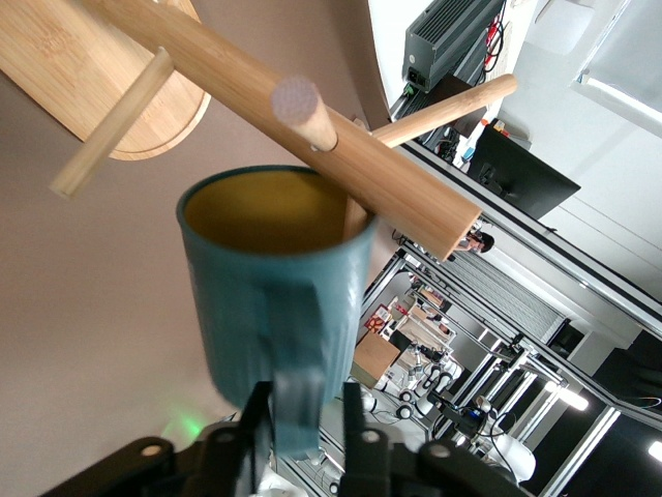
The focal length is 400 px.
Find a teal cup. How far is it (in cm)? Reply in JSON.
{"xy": [279, 282], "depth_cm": 13.9}
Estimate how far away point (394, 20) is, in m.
0.59
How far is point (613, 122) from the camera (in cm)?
268.8
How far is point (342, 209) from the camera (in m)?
0.18
